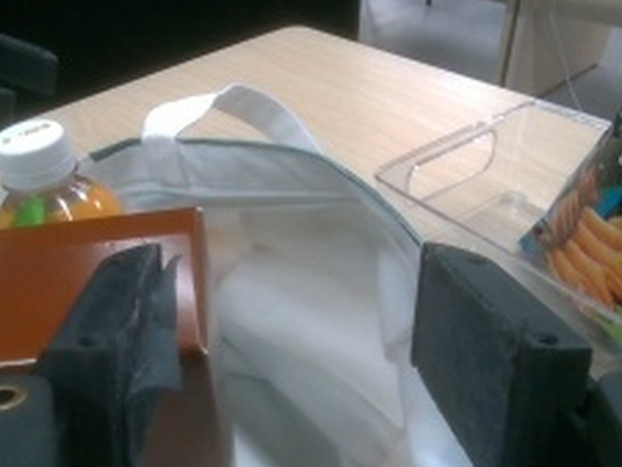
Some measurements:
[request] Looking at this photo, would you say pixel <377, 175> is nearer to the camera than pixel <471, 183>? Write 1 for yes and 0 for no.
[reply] 1
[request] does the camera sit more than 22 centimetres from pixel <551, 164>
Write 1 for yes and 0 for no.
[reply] 1
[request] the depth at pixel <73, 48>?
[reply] It's about 129.7 centimetres away.
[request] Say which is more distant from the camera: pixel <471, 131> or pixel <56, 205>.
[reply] Pixel <471, 131> is further.
